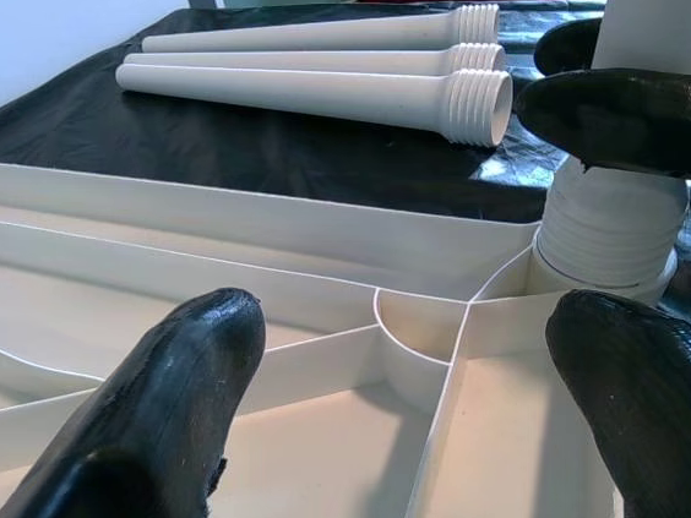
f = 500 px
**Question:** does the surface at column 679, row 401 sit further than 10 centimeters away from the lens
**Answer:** No

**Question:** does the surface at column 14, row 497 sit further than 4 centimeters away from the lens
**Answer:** Yes

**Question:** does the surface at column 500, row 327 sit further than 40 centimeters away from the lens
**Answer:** No

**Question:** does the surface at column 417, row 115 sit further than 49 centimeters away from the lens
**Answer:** No

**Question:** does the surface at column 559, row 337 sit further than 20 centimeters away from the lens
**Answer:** No

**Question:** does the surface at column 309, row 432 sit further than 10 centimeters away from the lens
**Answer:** Yes

